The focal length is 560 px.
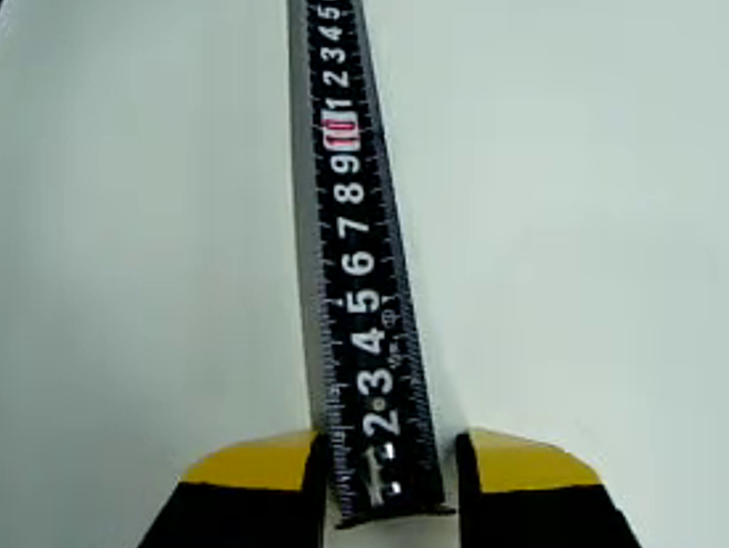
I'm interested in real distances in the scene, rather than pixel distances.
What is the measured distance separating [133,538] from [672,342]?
0.509ft

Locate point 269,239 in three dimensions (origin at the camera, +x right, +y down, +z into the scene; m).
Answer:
(-0.027, -0.009, 0.156)

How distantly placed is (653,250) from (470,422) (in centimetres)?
7.5

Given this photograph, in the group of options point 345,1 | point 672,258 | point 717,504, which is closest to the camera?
point 717,504

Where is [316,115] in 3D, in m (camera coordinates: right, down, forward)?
(-0.014, -0.046, 0.157)

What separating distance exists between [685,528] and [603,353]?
0.190 ft

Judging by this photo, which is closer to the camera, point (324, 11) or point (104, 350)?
point (104, 350)

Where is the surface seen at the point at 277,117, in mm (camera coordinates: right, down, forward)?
(-28, -48, 170)

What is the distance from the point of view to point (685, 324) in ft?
0.478

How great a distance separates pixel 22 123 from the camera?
171mm

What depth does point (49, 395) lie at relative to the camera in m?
0.140

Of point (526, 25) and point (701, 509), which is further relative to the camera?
point (526, 25)

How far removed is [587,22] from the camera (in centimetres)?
18.4

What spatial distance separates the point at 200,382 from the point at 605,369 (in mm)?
108

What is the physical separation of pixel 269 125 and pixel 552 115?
91 millimetres

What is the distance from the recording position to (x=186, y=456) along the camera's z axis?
13.6 cm

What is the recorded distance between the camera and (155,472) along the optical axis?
0.135 m

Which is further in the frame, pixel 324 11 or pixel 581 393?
pixel 324 11

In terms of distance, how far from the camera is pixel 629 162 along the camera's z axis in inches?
6.43

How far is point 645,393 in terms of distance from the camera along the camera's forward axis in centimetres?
14.0

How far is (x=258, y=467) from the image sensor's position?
0.310 feet

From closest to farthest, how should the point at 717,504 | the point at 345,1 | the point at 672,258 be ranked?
the point at 717,504 < the point at 672,258 < the point at 345,1

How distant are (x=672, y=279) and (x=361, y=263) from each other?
92mm
